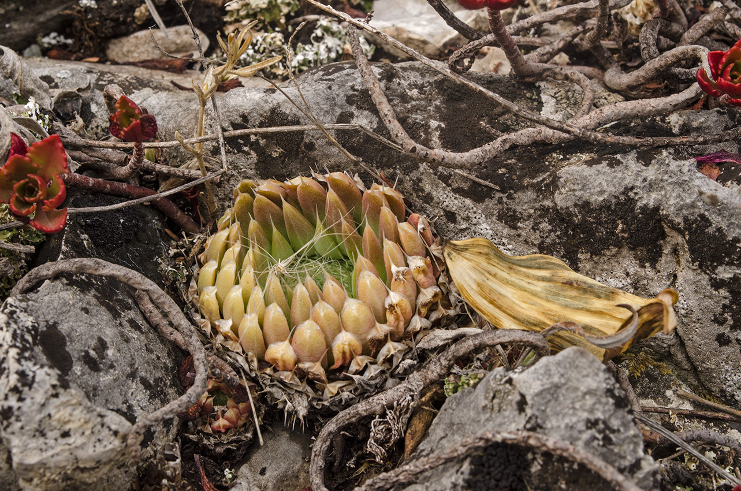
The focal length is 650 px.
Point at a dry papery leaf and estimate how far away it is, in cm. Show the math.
Pixel: (554, 300)
Edges: (447, 267), (670, 331)
Apparent span = sqrt((670 - 447)^2 + (331 - 267)^2) = 232 px
Real span: about 5.1 cm
Distance from the camera = focal length * real span / apparent span = 650 * 5.1 / 232 = 14.3 cm
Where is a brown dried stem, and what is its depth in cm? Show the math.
Pixel: (162, 305)
Edges: (77, 259), (193, 404)
Apparent span = sqrt((193 - 77)^2 + (404 - 259)^2) = 186 px
Real span: about 4.0 cm
Distance from the camera = focal length * real span / apparent span = 650 * 4.0 / 186 = 14.0 cm
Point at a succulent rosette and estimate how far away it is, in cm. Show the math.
Pixel: (318, 279)
Edges: (193, 286), (438, 277)
Apparent span = sqrt((438 - 193)^2 + (286 - 277)^2) = 245 px
Real span: about 5.6 cm
Distance from the camera = focal length * real span / apparent span = 650 * 5.6 / 245 = 14.9 cm
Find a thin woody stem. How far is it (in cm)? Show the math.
Pixel: (133, 193)
Edges: (65, 174), (198, 227)
Apparent span = sqrt((198 - 65)^2 + (227 - 174)^2) = 143 px
Real span: about 3.8 cm
Distance from the camera = focal length * real span / apparent span = 650 * 3.8 / 143 = 17.3 cm
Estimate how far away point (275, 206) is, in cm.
15.9
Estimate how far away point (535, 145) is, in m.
0.166
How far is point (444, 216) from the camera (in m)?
0.171
